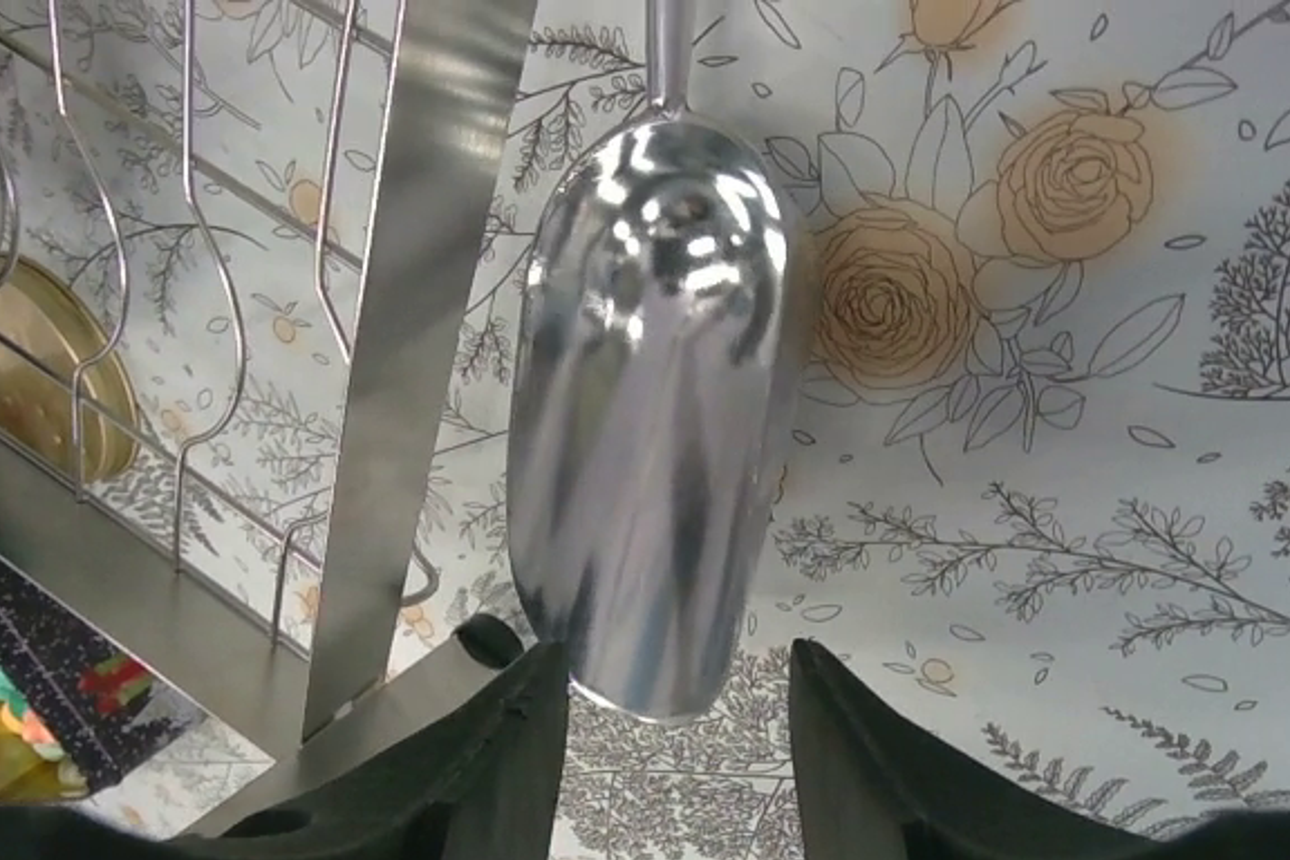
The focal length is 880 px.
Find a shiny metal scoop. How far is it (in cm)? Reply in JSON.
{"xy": [668, 323], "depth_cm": 15.8}
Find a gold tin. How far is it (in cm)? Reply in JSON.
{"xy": [30, 312], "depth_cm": 28.9}
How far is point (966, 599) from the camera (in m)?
0.21
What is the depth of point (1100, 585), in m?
0.19
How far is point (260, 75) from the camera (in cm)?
22.1
